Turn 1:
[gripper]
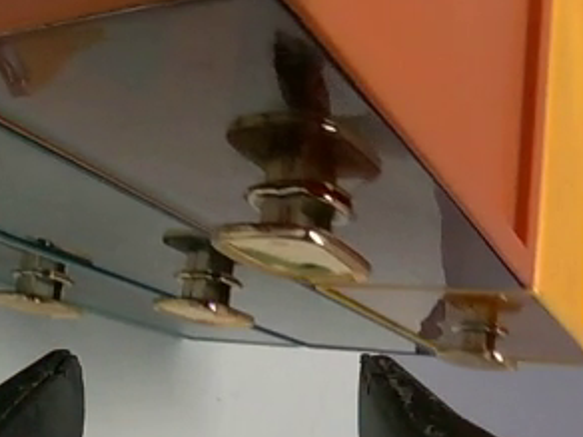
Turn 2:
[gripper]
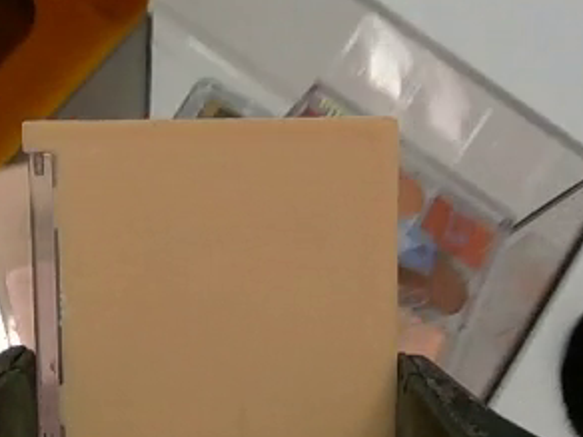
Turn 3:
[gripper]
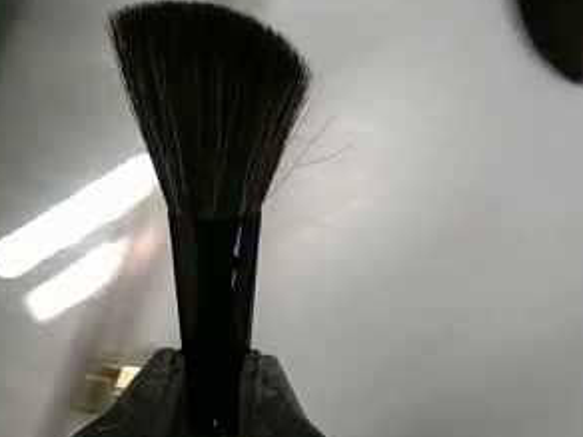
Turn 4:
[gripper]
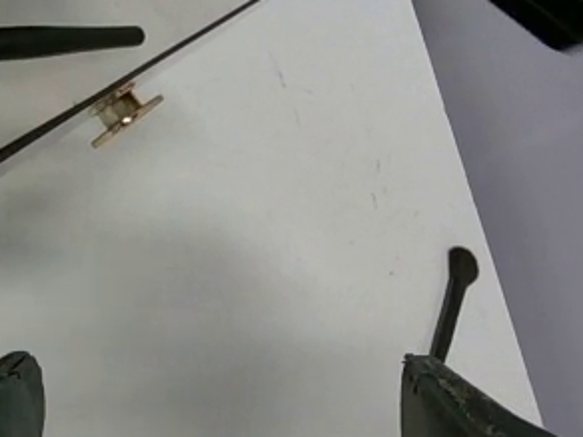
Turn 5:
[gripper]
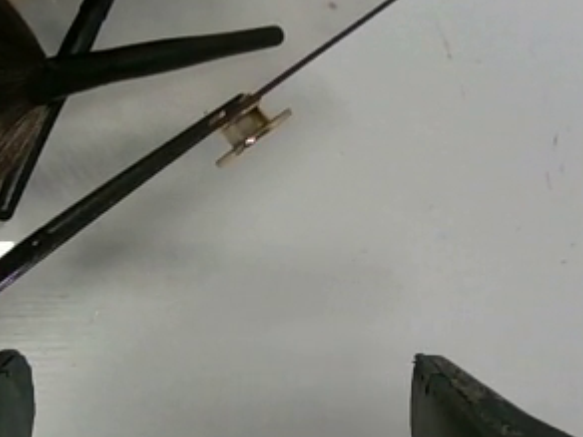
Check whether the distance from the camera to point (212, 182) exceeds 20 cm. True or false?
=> True.
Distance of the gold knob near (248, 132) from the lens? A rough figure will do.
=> 33 cm.
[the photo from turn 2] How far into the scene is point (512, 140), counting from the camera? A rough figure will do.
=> 44 cm.
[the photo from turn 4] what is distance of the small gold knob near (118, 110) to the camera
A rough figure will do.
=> 35 cm.
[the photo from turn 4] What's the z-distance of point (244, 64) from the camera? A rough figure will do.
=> 64 cm.
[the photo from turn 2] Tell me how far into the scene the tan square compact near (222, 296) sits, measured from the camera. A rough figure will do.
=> 14 cm.
